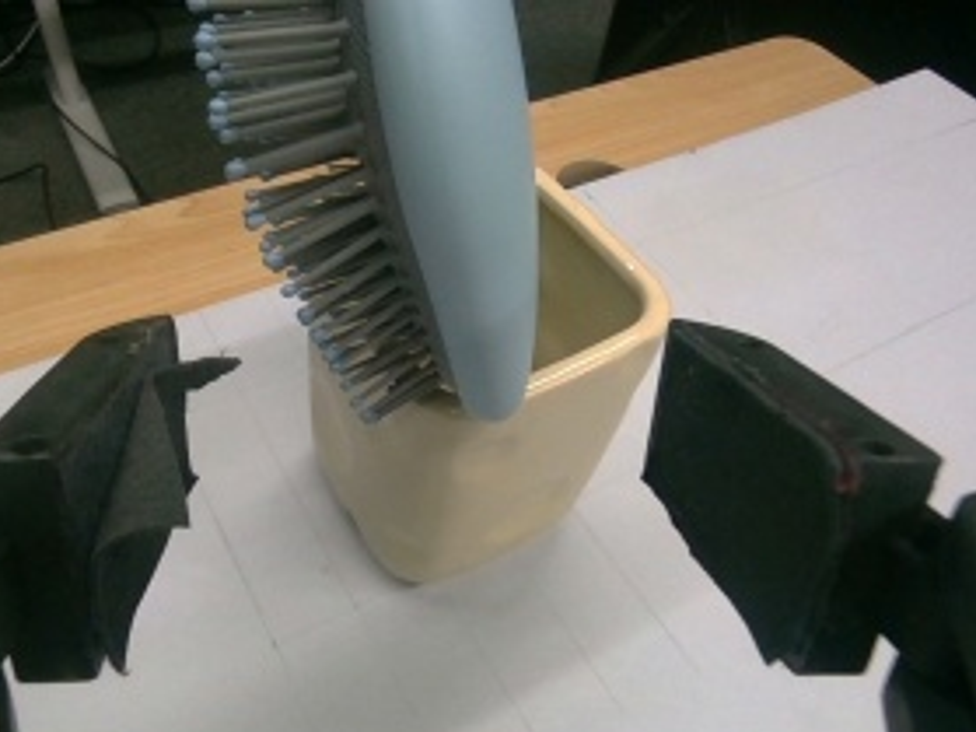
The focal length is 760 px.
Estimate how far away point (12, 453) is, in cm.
7.3
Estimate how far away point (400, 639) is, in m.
0.254
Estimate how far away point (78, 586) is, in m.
0.078
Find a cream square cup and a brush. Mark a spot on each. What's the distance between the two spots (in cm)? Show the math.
Cream square cup: pixel (449, 481), depth ≈ 19.9 cm
Brush: pixel (369, 96), depth ≈ 10.2 cm
Offset across the image ≈ 6.2 cm
Depth offset = 19.9 − 10.2 = 9.7 cm
Straight-line distance = √(offset across the image² + depth offset²) = √(6.2² + 9.7²) = 11.5 cm
